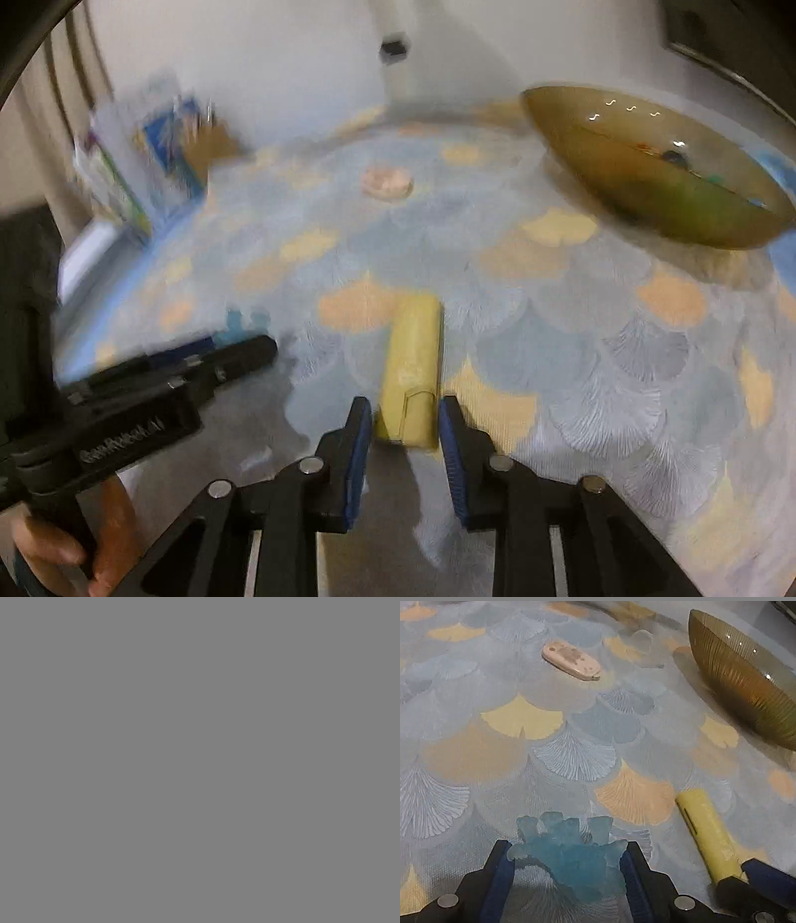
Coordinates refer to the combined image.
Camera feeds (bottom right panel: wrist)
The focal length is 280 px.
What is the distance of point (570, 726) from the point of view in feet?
0.64

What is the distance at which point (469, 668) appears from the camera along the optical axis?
20.3 cm

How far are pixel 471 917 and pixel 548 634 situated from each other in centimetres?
26.2

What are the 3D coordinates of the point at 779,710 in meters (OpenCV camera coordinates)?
(0.175, -0.051, 0.227)

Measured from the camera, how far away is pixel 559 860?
0.355 feet

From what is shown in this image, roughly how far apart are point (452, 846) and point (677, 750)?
175mm

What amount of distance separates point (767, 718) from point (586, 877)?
0.792ft

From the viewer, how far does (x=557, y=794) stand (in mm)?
153

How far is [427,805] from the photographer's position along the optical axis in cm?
11.9

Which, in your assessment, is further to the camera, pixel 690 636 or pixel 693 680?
pixel 693 680

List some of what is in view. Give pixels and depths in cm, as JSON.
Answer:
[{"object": "pink case", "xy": [571, 661], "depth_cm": 24.1}, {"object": "bumpy blue toy", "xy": [568, 855], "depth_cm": 11.0}, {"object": "brown bowl", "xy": [751, 690], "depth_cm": 23.8}]

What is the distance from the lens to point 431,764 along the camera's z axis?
13.5 cm

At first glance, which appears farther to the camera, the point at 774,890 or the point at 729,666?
the point at 729,666

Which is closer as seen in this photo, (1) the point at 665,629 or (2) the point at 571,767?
(2) the point at 571,767

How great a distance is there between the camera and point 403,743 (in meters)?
0.14

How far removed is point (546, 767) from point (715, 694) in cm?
25.3

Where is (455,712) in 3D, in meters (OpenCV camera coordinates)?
(-0.093, -0.034, 0.167)

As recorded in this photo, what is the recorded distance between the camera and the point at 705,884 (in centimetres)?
14.5
